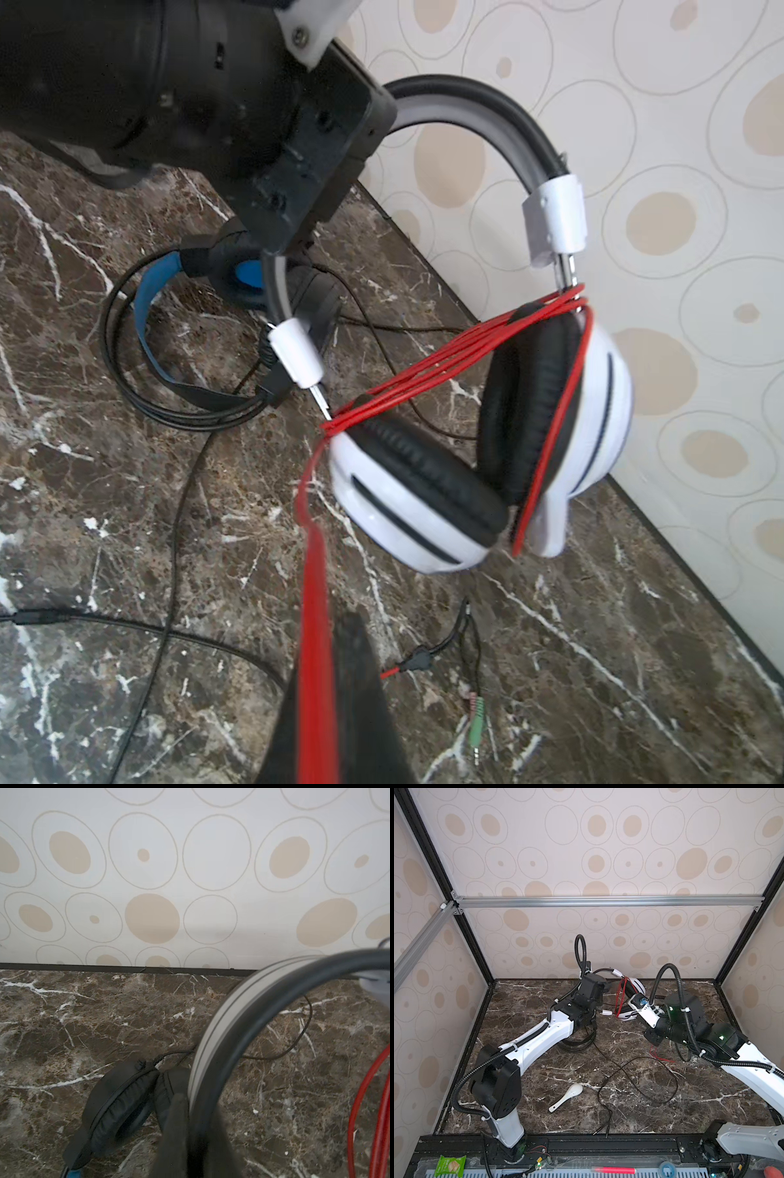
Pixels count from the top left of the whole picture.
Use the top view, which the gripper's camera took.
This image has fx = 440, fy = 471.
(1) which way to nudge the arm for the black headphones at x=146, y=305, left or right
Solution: left
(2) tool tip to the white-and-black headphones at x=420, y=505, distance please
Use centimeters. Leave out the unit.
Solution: 11.3
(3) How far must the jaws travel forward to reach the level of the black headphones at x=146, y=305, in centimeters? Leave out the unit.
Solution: 34.1
